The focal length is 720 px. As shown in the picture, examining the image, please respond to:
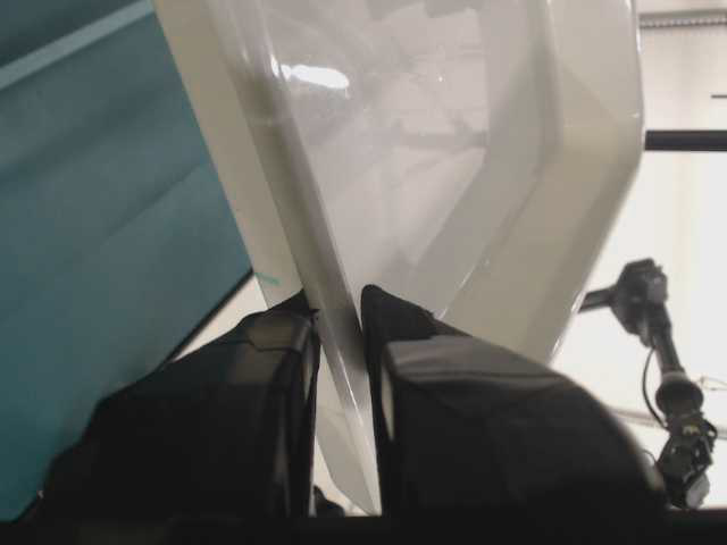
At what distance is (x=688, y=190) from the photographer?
162.9cm

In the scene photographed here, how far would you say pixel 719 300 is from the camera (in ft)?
5.811

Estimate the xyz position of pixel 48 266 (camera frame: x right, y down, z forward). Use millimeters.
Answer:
(-232, -1, 553)

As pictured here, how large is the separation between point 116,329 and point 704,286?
1.564 metres

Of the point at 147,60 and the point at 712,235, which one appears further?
the point at 712,235

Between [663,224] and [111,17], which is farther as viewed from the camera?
[663,224]

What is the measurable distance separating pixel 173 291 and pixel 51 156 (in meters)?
0.183

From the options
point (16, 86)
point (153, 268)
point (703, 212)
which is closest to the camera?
point (16, 86)

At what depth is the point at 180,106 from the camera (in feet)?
2.159

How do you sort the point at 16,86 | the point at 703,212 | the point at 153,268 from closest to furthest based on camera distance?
the point at 16,86
the point at 153,268
the point at 703,212

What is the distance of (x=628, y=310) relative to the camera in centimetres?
115.5

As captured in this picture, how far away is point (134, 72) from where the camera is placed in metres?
0.607

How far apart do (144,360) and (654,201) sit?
4.524ft

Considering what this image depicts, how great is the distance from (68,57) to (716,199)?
148.8 cm

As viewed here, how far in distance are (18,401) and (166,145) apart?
0.251 meters

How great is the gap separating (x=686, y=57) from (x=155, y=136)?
1.186 meters

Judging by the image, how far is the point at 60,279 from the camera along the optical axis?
56.6cm

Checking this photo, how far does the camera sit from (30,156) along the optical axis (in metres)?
0.526

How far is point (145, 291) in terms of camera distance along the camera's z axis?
0.650m

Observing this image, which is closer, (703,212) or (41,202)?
(41,202)

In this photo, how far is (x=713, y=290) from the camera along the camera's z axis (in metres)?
1.761

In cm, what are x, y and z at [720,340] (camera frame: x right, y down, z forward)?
(94.6, 18.4, 183.7)

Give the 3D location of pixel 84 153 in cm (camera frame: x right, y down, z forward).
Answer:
(-21.0, -9.0, 57.0)
